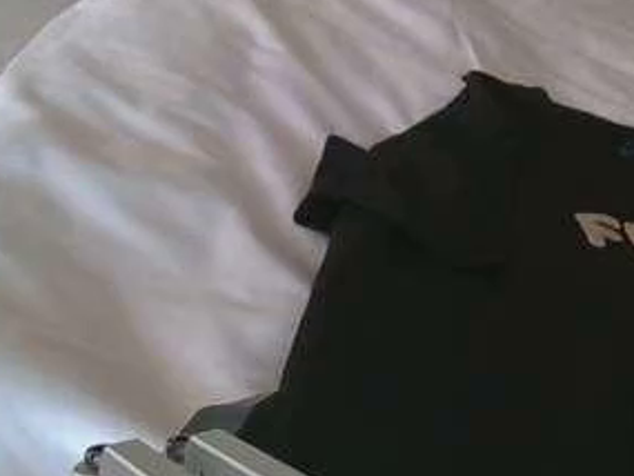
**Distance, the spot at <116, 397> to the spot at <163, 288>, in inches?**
3.8

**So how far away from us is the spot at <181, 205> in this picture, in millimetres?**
502

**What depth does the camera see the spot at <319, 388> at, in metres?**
0.366

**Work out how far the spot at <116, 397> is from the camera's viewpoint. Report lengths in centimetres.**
34.8

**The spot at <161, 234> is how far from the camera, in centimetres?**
47.3

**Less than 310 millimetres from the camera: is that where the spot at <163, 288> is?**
nope

